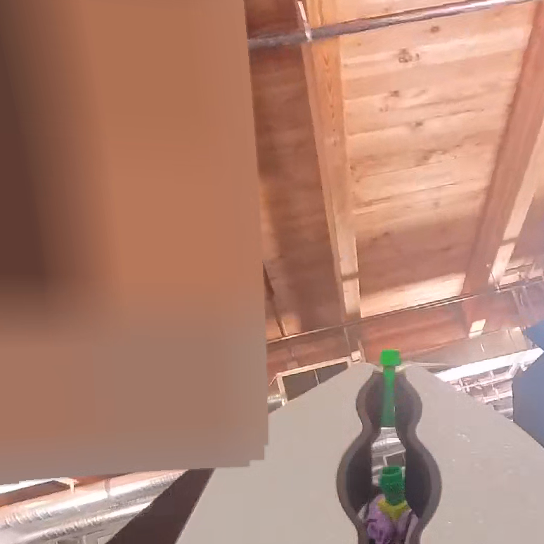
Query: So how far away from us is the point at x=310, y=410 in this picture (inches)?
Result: 4.2 in
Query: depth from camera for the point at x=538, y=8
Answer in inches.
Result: 122.5 in
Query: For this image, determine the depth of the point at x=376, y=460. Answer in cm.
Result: 15.5 cm
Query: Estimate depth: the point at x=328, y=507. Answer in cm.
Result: 8.1 cm
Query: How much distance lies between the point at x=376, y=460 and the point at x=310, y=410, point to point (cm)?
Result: 6.1 cm
